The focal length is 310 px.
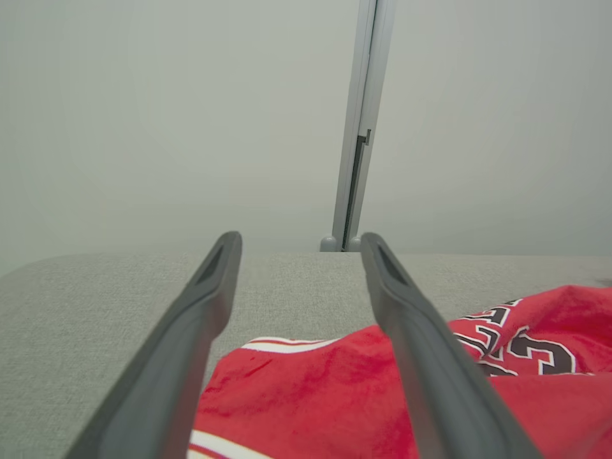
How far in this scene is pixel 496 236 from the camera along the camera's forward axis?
0.809 metres

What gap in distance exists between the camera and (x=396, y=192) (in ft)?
2.427

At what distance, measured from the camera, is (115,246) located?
737mm

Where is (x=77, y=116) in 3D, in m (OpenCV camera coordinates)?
(-0.463, -0.228, 0.618)

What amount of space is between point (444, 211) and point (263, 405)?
690 mm

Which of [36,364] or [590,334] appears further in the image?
[590,334]

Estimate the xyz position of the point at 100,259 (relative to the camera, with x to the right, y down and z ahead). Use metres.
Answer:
(-0.278, 0.041, 0.421)

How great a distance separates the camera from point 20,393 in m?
0.229

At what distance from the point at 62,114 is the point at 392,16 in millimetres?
683

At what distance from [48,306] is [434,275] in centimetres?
44.7

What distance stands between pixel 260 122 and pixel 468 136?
46.6cm

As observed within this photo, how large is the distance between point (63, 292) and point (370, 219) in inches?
23.95

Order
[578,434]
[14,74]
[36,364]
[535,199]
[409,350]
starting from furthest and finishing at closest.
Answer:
[535,199] > [14,74] > [36,364] > [578,434] > [409,350]

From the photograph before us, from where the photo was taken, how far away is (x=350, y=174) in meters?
0.716

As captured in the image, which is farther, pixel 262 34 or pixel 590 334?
pixel 262 34

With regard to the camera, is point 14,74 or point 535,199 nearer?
point 14,74

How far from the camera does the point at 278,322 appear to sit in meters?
0.308

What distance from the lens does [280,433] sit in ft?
0.653

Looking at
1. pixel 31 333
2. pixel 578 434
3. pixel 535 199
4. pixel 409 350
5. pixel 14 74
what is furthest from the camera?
pixel 535 199

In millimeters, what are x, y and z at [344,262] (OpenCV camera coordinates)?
(55, 47, 443)

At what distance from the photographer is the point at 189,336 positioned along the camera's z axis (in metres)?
0.070

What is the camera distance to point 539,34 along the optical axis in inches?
23.85

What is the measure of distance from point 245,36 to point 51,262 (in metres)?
0.501
